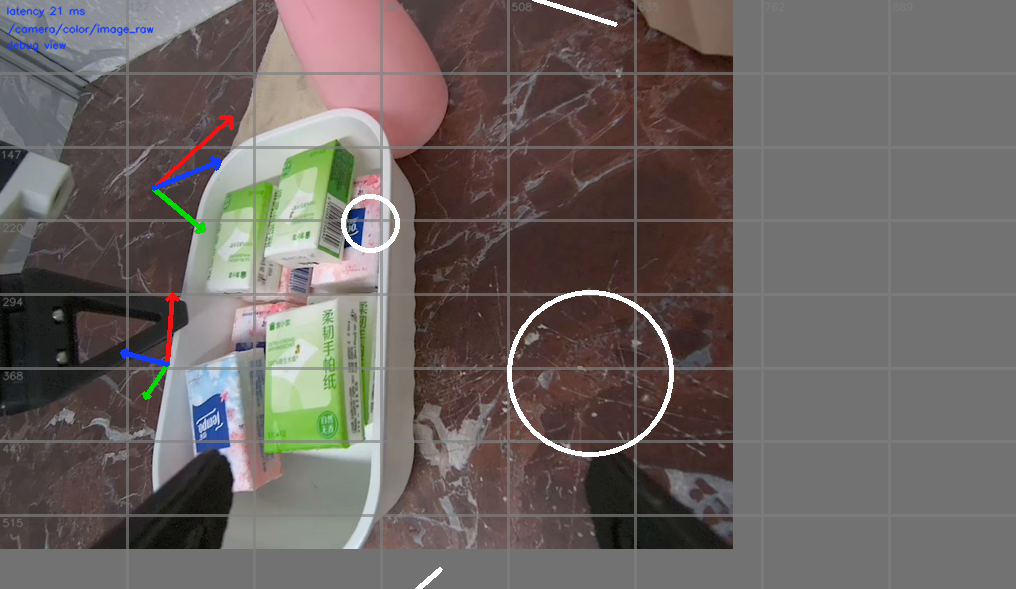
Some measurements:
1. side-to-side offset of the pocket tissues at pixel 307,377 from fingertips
5.7 cm to the left, approximately.
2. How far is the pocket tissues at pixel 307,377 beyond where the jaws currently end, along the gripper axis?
Approximately 9.2 cm.
